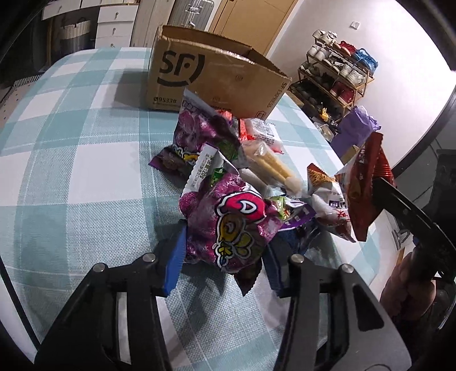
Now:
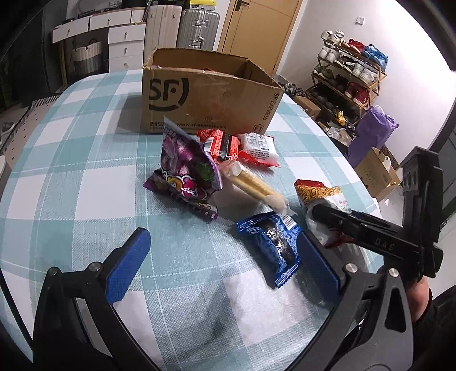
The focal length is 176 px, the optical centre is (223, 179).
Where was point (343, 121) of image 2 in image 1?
[326, 117]
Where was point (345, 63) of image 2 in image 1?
[334, 62]
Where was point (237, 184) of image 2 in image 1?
[258, 165]
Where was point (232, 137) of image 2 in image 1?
[240, 120]
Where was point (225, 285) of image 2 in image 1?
hidden
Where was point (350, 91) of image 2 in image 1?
[335, 90]
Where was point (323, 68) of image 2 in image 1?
[310, 65]
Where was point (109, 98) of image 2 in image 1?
[103, 73]
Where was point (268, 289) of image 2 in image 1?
hidden
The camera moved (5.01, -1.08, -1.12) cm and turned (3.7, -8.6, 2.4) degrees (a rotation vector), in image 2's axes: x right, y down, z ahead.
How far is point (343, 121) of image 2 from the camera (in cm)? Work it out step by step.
Match in image 1: (326, 117)
Lens distortion: too large to triangulate
Depth ≈ 124.6 cm
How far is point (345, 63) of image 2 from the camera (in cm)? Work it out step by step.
Match in image 1: (334, 62)
Lens distortion: too large to triangulate
Depth ≈ 121.7 cm
